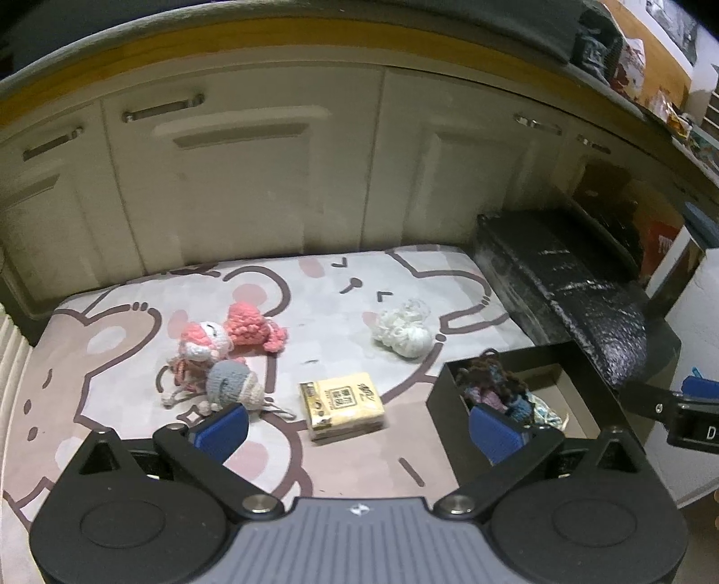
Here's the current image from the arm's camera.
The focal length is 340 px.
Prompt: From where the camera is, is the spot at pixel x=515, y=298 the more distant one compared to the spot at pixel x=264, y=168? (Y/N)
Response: Y

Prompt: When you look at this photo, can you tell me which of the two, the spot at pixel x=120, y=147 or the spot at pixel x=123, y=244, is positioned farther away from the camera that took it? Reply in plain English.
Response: The spot at pixel x=123, y=244 is further.

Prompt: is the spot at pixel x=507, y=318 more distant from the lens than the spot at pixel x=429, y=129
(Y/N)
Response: Y

